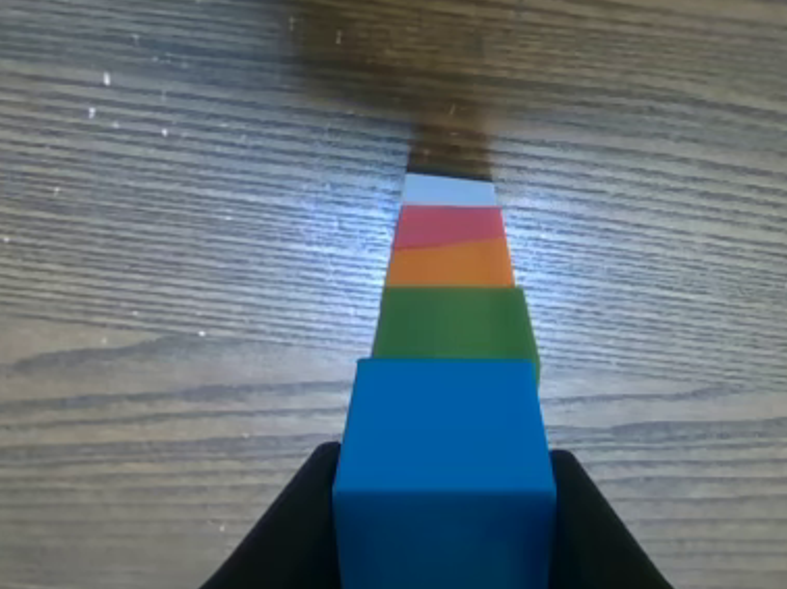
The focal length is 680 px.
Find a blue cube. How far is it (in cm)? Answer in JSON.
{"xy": [443, 482], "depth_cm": 7.7}
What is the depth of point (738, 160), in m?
0.194
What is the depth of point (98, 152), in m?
0.196
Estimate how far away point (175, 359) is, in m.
0.224
